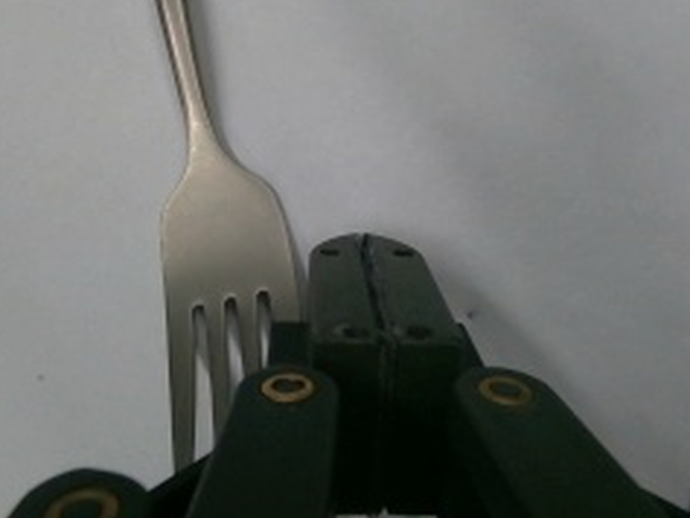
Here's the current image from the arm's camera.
In this image, the depth of the spot at [394, 138] is roughly 4.4 inches.
Seen from the camera, the spot at [502, 234] lies at a depth of 4.3 inches.
The photo places the spot at [77, 289] at a depth of 4.4 inches.
The fork at [222, 240] and the spot at [33, 481] are 2.3 inches apart.
